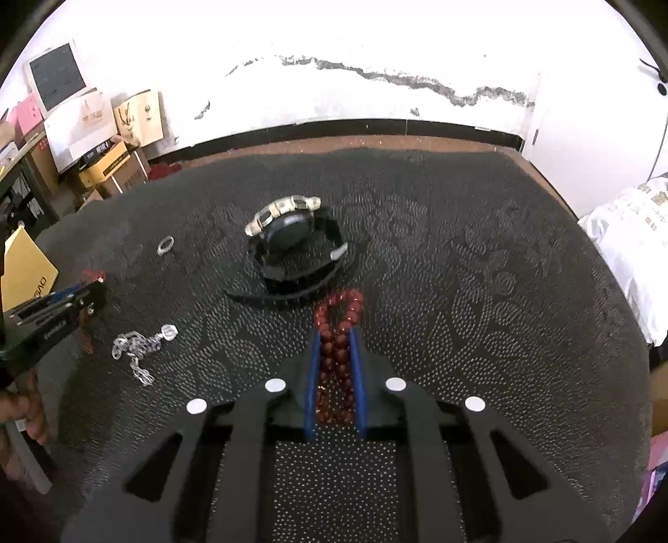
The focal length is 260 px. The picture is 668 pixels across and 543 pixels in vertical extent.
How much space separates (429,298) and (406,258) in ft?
0.117

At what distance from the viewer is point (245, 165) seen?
0.291 meters

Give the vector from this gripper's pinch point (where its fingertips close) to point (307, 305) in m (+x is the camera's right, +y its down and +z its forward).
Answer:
(-0.019, -0.016, 0.035)

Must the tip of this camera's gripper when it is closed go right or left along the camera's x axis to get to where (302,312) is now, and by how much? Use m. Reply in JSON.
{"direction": "left", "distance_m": 0.022}

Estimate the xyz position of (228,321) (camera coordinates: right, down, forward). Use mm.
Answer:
(-72, 32, 160)

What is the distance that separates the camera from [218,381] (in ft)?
0.443

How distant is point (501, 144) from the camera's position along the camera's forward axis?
48.47 inches

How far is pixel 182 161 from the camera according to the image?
135.8cm

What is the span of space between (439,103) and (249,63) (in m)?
1.051

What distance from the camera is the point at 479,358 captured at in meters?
0.132

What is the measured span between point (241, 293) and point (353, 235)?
96 millimetres

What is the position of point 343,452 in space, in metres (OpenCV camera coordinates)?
(0.004, 0.092, 0.109)

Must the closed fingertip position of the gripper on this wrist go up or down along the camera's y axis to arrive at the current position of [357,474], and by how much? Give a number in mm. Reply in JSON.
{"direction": "down", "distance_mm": 66}

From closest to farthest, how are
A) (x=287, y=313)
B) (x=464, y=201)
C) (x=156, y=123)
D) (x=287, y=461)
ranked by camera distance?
(x=287, y=461), (x=287, y=313), (x=464, y=201), (x=156, y=123)

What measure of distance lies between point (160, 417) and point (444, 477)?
6.51 inches

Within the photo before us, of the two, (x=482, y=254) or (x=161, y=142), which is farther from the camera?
(x=161, y=142)

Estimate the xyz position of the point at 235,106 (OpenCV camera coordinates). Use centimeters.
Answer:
(-56.5, -93.9, 113.3)

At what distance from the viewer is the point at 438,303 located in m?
0.158

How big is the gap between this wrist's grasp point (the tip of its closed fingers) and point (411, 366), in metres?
0.045

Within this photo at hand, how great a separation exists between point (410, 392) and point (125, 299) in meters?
0.243

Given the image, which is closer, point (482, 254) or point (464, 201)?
point (482, 254)

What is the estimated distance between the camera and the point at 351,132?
50.85 inches

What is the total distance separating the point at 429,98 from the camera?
109.7 cm

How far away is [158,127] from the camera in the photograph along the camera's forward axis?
1056 millimetres

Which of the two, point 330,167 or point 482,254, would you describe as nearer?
point 482,254

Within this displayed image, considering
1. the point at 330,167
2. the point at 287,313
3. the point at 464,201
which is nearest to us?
the point at 287,313

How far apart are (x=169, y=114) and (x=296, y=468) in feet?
5.776
